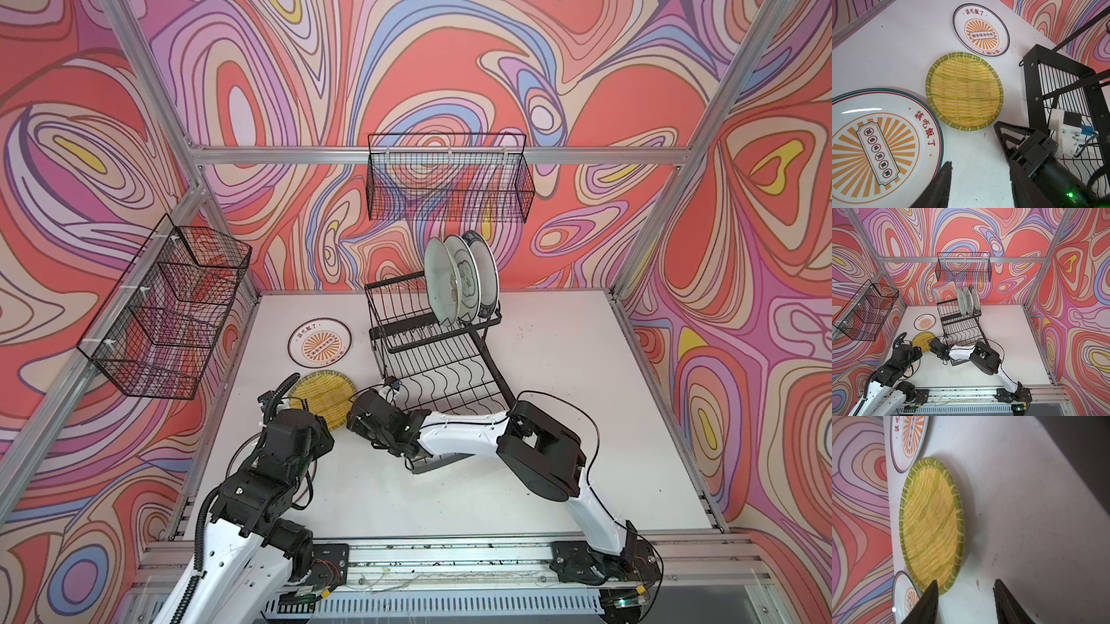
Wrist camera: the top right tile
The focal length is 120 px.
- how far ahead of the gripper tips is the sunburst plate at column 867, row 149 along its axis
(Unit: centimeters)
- 7.5 cm
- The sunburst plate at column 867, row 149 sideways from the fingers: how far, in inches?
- left by 7.1 in
